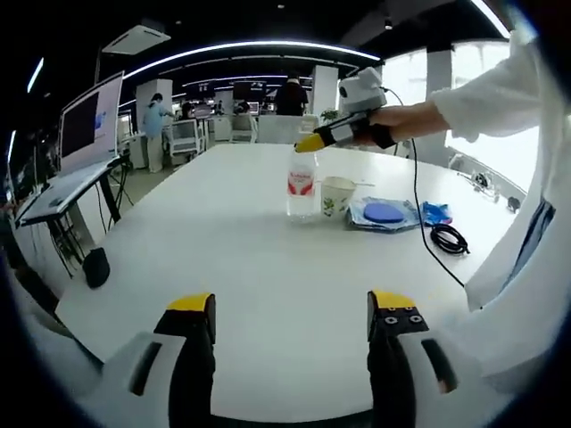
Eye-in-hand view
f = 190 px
the paper cup @ [337, 196] size along longest axis ... 90mm
depth reading for the blue wrapper @ [434, 213] ... 423mm
3D dist the paper cup @ [337, 196] to the blue round lid @ [384, 212] ... 148mm
the paper cup @ [337, 196] width (real) ... 62mm
lens-to-white worktop @ [232, 241] distance ... 320mm
depth to the blue round lid @ [384, 212] ... 408mm
